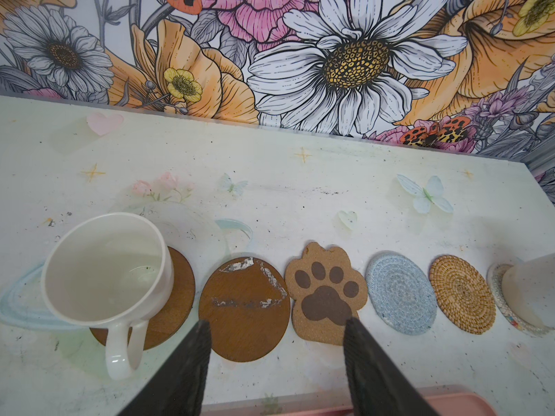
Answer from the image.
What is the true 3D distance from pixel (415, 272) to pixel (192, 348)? 36.8 centimeters
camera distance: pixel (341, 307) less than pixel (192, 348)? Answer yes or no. no
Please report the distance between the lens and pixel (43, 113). 35.9 centimeters
